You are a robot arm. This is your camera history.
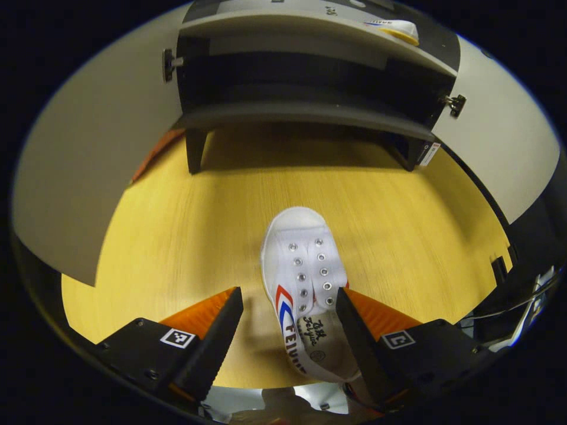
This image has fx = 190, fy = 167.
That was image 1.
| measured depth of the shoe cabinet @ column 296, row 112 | 23.1 centimetres. |
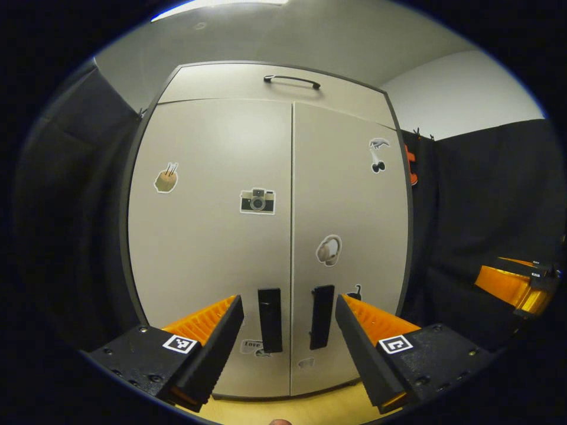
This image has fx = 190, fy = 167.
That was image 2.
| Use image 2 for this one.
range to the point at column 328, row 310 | 23.1 centimetres. |
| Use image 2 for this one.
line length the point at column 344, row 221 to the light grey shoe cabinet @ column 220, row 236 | 16.3 centimetres. |
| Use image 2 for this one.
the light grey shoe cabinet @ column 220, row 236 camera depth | 21.3 centimetres. |
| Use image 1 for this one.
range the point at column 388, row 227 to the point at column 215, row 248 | 25.1 centimetres. |
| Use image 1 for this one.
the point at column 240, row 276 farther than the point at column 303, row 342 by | 6.9 centimetres. |
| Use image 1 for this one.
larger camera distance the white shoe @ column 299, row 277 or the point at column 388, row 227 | The point at column 388, row 227. |
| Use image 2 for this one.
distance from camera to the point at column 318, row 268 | 23.6 centimetres. |
